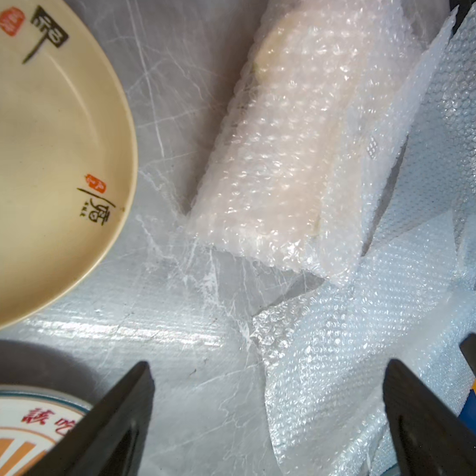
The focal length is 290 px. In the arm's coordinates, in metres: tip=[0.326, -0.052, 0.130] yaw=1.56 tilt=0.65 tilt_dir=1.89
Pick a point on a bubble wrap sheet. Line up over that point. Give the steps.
Bubble wrap sheet: at (333, 83)
Spot straight below the gripper: (164, 254)
Gap right in the image ≈ 0.096 m
Gap up in the image ≈ 0.097 m
Image right, in the arm's axes = (cos(yaw), sin(yaw)) = (cos(1.56), sin(1.56)) = (0.011, 1.000)
Image up, in the arm's axes = (-sin(yaw), cos(yaw)) = (-1.000, 0.011)
Move = gap right × image right + gap up × image up = 0.096 × (0.011, 1.000) + 0.097 × (-1.000, 0.011) = (-0.096, 0.097) m
New position = tip + move = (0.326, -0.052) + (-0.096, 0.097) = (0.230, 0.045) m
Length of the move = √((-0.096)² + 0.097²) = 0.136 m
Already lined up (within 0.02 m)? 0.136 ≥ 0.02, so no
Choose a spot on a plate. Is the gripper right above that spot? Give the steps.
Plate: at (1, 158)
Spot straight below the gripper: (164, 254)
Gap right in the image ≈ -0.067 m
Gap up in the image ≈ 0.060 m
Image right, in the arm's axes = (cos(yaw), sin(yaw)) = (cos(1.56), sin(1.56)) = (0.011, 1.000)
Image up, in the arm's axes = (-sin(yaw), cos(yaw)) = (-1.000, 0.011)
Move = gap right × image right + gap up × image up = -0.067 × (0.011, 1.000) + 0.060 × (-1.000, 0.011) = (-0.061, -0.066) m
New position = tip + move = (0.326, -0.052) + (-0.061, -0.066) = (0.265, -0.118) m
Length of the move = √((-0.061)² + (-0.066)²) = 0.090 m
Lined up (within 0.02 m)? 0.090 ≥ 0.02, so no
